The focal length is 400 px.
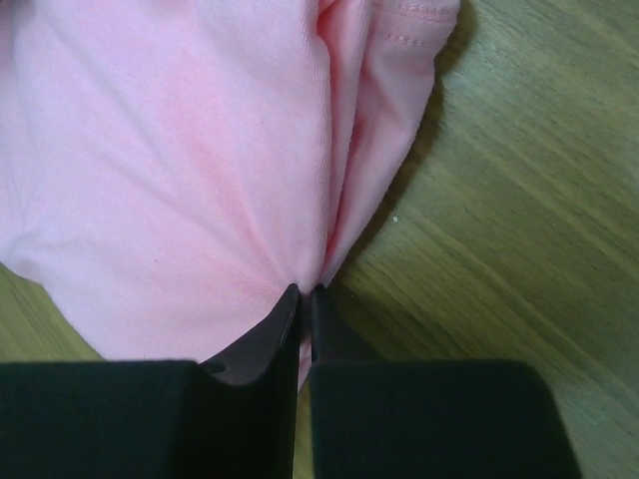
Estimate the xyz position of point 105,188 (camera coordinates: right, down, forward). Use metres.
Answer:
(-0.102, -0.026, 0.186)

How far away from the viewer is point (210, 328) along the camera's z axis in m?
0.165

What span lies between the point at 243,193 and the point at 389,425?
12.2cm

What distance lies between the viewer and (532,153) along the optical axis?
105 millimetres

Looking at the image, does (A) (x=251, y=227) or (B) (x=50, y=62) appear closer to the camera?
(A) (x=251, y=227)

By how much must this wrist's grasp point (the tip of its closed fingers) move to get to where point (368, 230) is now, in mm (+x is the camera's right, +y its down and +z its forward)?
(21, -23, -14)

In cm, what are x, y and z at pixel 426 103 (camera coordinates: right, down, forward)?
(3.1, -4.1, 11.6)

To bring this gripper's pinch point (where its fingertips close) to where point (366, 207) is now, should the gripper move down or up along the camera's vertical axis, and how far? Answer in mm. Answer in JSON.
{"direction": "up", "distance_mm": 30}

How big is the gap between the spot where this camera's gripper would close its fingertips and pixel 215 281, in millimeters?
40

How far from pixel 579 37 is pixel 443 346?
0.095m

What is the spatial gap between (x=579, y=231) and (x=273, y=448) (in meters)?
0.094

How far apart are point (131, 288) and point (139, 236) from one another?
0.026 meters

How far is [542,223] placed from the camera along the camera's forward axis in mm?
108

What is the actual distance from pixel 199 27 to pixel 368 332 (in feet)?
0.403

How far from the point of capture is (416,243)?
12.8 centimetres

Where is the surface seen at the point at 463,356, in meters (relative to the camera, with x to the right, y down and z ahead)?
(0.046, 0.037, 0.128)

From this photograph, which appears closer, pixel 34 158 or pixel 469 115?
pixel 469 115

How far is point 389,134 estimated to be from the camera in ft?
0.381

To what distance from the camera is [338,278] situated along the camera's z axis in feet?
0.480

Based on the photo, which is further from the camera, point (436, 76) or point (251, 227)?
point (251, 227)

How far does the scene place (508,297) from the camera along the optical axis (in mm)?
117

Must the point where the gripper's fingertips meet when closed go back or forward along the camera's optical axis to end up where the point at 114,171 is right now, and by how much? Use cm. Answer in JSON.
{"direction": "forward", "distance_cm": 3.2}

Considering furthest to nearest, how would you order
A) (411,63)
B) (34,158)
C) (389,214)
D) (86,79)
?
(34,158) > (86,79) > (389,214) > (411,63)

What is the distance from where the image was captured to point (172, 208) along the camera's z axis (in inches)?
6.54

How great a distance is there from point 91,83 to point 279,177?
4.52 inches

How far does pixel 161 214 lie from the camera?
0.170 meters

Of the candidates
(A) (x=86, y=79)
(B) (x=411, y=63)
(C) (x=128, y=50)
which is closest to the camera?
(B) (x=411, y=63)
